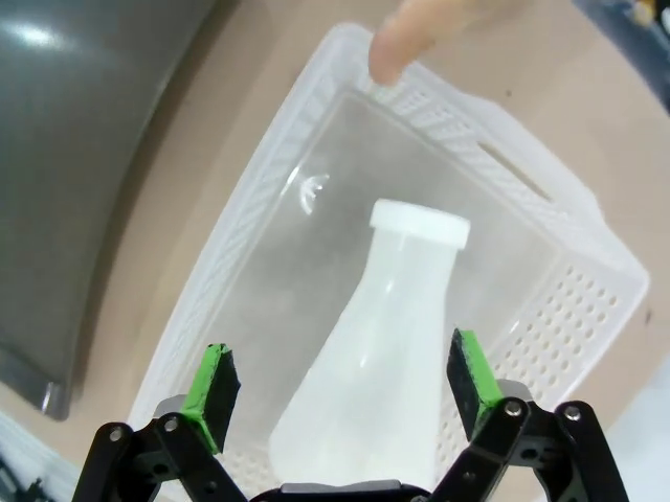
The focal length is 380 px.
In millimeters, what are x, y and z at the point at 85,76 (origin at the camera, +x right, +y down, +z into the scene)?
(-167, -123, 191)

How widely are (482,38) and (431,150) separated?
0.081 m

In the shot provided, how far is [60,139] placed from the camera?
0.203 metres

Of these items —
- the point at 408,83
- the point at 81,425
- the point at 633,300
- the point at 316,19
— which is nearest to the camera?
the point at 408,83

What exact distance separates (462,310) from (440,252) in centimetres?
8.1

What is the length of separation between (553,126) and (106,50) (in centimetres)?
29.6

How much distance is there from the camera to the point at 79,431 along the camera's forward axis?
0.285 metres

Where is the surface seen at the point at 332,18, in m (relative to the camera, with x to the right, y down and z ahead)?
(-0.002, -0.143, 0.191)

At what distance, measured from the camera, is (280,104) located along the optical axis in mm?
206

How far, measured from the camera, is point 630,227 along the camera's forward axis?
23.0 cm

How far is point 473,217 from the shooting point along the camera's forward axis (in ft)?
0.746

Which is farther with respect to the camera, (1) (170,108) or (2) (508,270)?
(2) (508,270)

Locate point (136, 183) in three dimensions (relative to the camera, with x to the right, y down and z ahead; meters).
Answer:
(-0.129, -0.050, 0.218)

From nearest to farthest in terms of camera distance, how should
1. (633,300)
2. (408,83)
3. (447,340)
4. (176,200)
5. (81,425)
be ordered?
(408,83), (633,300), (176,200), (447,340), (81,425)

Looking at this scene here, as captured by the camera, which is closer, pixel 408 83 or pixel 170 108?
pixel 408 83

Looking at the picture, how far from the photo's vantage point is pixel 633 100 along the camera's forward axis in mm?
200

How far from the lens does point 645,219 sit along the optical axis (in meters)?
0.228

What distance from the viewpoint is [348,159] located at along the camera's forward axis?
8.50 inches

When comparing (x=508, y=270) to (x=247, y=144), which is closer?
(x=247, y=144)

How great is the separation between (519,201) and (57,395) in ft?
1.289

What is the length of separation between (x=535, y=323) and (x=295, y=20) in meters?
0.249

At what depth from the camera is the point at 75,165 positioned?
8.22 inches

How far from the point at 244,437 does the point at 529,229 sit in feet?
0.871
